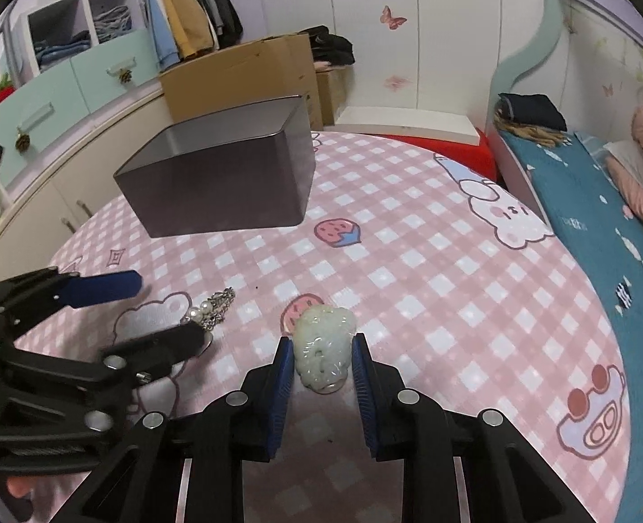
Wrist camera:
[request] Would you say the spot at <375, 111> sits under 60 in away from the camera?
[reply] yes
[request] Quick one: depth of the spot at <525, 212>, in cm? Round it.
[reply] 18 cm
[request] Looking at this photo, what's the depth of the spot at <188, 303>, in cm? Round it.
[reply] 16 cm
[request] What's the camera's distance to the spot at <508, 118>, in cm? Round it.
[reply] 88 cm
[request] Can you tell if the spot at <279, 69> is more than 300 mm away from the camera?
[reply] yes
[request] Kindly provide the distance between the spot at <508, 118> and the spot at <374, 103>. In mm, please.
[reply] 690 mm
